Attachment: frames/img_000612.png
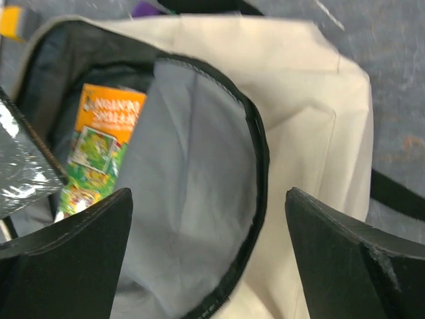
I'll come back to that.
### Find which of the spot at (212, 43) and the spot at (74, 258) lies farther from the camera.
the spot at (212, 43)

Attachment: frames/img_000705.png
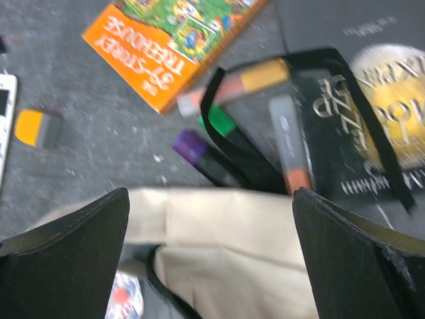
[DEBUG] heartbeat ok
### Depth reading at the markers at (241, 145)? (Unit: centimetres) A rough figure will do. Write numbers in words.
twenty-nine centimetres

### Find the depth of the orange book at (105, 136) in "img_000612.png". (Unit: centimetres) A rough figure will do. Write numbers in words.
twenty-nine centimetres

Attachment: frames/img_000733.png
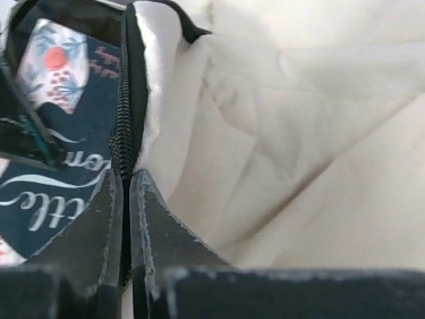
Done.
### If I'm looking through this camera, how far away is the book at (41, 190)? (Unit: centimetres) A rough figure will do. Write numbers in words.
thirty-one centimetres

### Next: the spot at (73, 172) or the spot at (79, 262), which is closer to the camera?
the spot at (79, 262)

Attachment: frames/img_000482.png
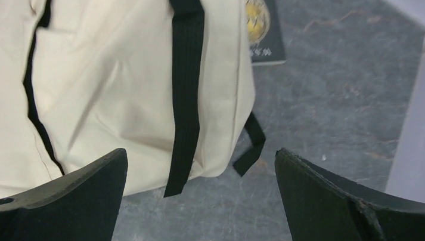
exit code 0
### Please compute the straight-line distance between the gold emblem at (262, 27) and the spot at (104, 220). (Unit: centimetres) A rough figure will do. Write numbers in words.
forty-two centimetres

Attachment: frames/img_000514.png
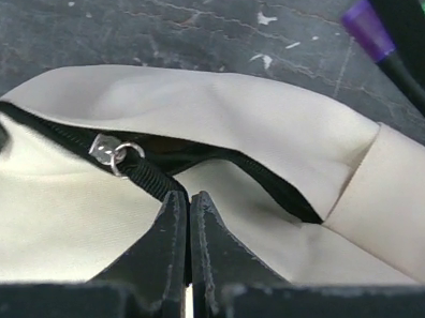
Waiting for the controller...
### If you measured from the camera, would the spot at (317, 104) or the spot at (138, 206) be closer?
the spot at (138, 206)

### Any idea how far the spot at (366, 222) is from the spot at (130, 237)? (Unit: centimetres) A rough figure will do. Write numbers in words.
eleven centimetres

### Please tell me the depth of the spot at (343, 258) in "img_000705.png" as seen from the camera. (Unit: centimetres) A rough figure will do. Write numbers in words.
nine centimetres

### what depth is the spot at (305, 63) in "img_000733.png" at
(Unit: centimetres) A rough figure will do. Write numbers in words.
thirty-five centimetres

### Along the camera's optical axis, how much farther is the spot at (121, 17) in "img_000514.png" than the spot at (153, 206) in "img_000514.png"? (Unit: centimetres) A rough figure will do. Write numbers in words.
nine centimetres

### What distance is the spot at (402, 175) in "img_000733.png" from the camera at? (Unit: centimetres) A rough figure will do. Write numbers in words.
thirty-one centimetres

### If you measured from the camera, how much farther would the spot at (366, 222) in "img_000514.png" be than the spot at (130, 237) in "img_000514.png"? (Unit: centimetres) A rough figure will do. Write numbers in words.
three centimetres

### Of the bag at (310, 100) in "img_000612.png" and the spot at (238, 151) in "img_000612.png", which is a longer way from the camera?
the bag at (310, 100) in "img_000612.png"

